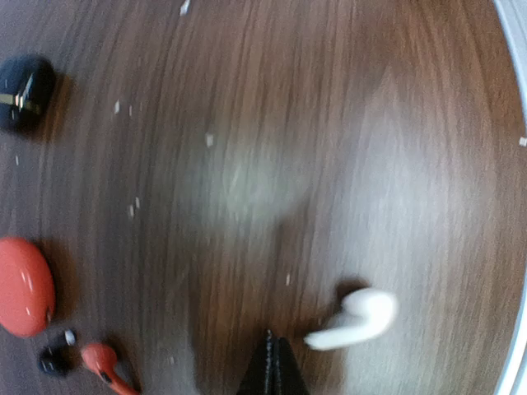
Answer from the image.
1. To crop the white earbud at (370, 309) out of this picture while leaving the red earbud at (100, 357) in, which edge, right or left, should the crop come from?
Right
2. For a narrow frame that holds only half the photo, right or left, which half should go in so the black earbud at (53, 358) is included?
Left
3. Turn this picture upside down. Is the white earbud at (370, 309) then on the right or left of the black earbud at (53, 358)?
Left
